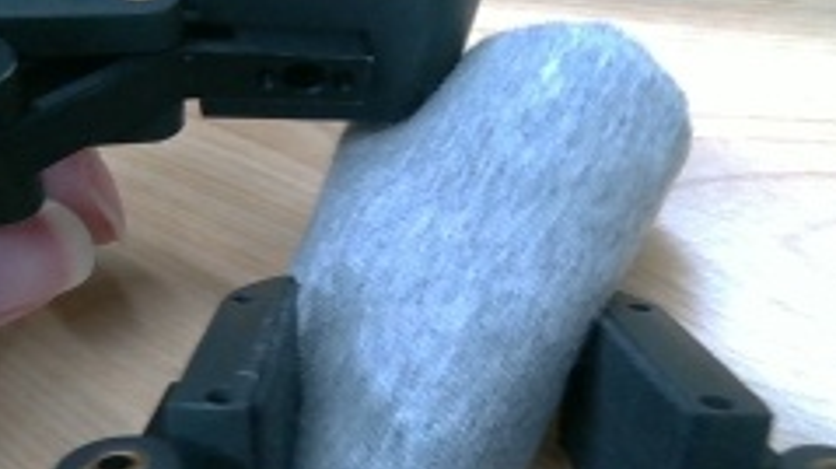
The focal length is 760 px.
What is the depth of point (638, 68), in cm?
8.3
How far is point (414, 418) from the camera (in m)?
0.079
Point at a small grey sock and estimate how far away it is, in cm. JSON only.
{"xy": [491, 197], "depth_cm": 8.2}
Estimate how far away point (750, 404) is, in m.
0.067
